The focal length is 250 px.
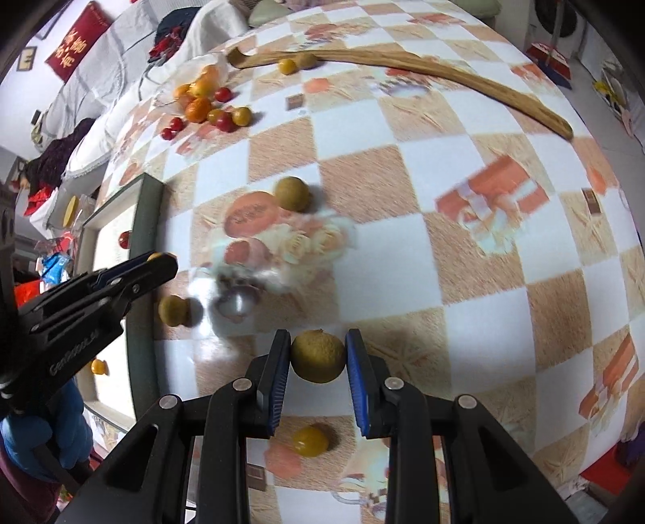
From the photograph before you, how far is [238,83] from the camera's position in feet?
0.84

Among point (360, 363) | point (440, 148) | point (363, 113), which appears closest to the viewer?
point (360, 363)

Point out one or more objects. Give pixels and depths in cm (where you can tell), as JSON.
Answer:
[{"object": "tan round fruit", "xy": [319, 353], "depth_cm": 10.6}, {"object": "yellow tomato", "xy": [311, 441], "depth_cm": 13.1}, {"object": "blue glove", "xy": [44, 439]}]

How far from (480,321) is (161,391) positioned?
28.3cm

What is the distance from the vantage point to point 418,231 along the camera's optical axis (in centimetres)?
15.4

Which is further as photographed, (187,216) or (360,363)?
(187,216)

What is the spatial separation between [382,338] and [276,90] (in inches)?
11.00

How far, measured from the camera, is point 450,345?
13.4cm

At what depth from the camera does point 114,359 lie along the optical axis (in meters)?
0.22

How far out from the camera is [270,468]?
5.77 inches

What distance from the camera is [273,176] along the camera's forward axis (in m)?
0.20

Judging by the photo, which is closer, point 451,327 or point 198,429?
point 198,429

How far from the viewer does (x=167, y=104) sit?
0.23m

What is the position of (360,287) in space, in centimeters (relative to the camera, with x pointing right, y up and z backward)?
(2.8, -0.8, -15.9)

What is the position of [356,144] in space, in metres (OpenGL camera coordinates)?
(0.032, 0.107, -0.181)

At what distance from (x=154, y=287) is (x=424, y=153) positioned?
0.22m

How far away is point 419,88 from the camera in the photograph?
0.17 m

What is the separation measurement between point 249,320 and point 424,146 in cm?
19.1
